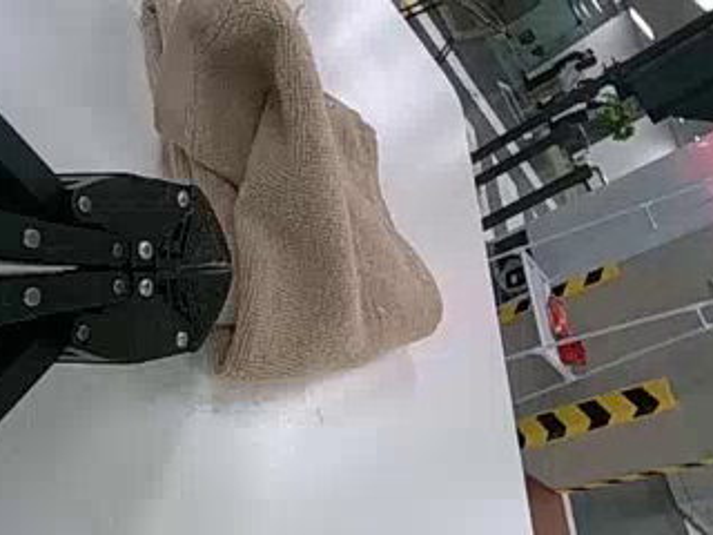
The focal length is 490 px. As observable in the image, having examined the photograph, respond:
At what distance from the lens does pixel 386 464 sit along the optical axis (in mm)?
290

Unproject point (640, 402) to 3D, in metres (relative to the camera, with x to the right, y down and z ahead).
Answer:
(1.115, 0.530, 1.813)

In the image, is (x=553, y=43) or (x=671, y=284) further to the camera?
(x=553, y=43)

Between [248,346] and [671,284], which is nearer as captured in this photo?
[248,346]

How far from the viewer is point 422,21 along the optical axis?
478.0 centimetres

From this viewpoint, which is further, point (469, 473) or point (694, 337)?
point (694, 337)

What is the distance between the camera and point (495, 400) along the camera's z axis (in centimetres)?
43.3

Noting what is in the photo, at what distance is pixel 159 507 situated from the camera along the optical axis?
0.19 m

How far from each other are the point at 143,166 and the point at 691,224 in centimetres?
239.0

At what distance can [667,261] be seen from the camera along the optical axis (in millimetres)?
2031

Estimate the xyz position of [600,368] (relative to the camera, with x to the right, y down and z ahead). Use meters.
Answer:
(1.007, 0.419, 1.922)

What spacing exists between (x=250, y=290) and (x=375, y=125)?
0.33 metres

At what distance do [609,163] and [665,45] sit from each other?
8.33 meters

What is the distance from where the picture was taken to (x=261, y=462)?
0.745 ft

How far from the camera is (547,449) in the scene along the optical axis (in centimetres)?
212.2

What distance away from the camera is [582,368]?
2.00 meters

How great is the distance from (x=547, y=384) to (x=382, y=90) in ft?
6.11

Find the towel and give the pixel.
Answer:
(304, 224)
